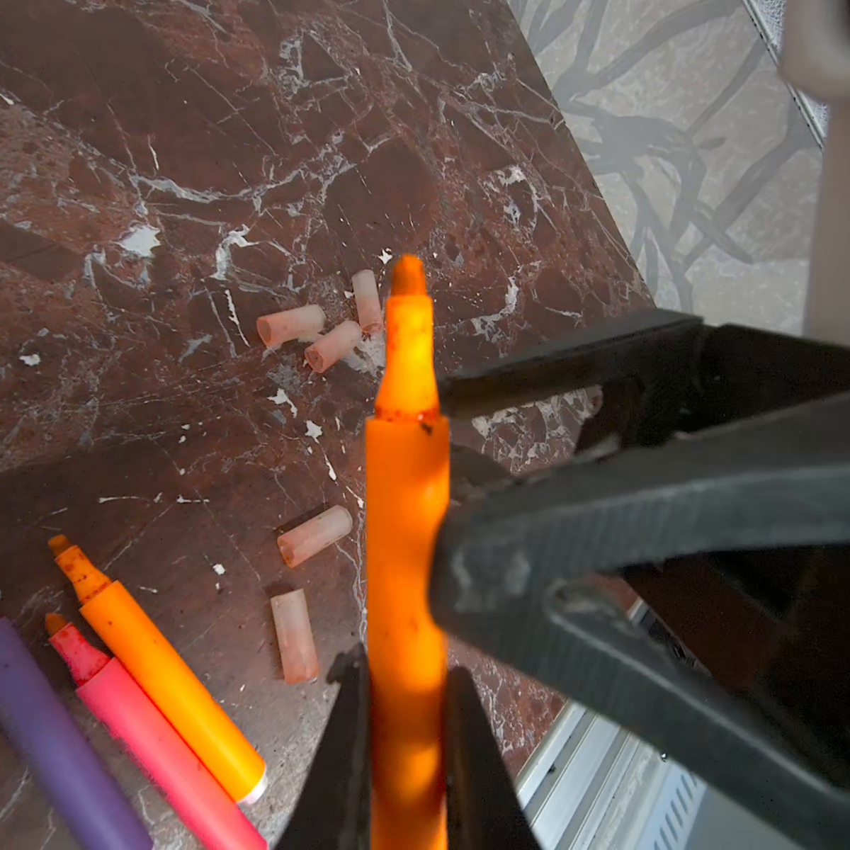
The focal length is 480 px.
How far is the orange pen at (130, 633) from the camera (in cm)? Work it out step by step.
Physical span ≈ 12.3 cm
Endpoints: (53, 538), (261, 796)
Span in the image = √((261 - 53)² + (796 - 538)²) = 331 px
Depth = focal length · physical span / span in the image = 480 · 12.3 / 331 = 17.8 cm
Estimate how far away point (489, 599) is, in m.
0.060
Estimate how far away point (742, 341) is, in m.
0.105
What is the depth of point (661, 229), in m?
0.641
